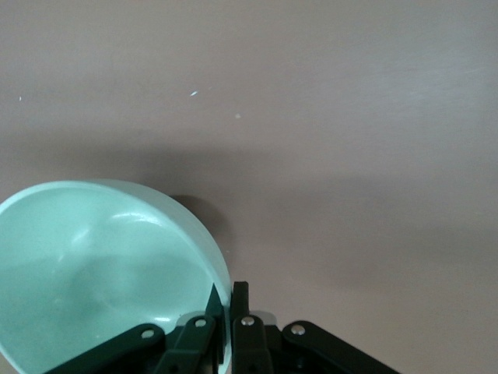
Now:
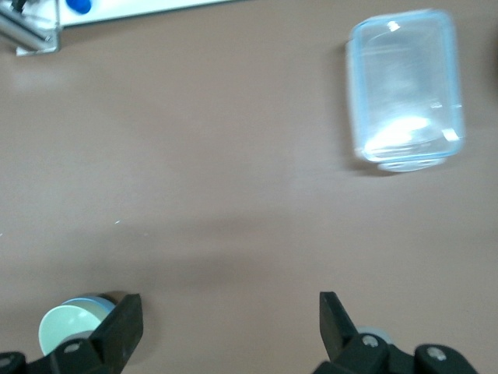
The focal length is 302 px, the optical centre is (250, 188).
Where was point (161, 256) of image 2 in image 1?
[256, 153]
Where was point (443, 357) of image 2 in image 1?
on the gripper
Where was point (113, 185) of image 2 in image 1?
[190, 34]
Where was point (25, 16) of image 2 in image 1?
out of view
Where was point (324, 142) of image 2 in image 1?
out of view
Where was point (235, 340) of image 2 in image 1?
[348, 279]
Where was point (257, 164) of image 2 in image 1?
[441, 14]
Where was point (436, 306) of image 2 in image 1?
out of view
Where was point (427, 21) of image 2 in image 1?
out of view
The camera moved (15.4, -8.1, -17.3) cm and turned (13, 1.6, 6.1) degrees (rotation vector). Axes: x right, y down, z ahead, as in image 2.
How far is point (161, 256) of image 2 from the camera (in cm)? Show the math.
Match in image 1: (256, 153)
Lens distortion: small
Without the rotation = (256, 153) rotated by (-13, -1.6, -6.1) degrees = (247, 222)
Shift in x = 247 − 161 = 86 px
Pixels from centre = 247 − 250 = -3 px
Depth = (focal length × move right − pixels from centre × move ahead) ÷ shift = (302 × 15.4 − (-3) × (-17.3)) ÷ 86 = (4650.8 − 51.9) ÷ 86 = 4598.9 ÷ 86 = 53.5 cm
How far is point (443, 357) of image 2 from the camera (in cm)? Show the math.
Match in image 1: it moves with the camera, so can't triangulate
Depth by eye ≈ 9.2 cm
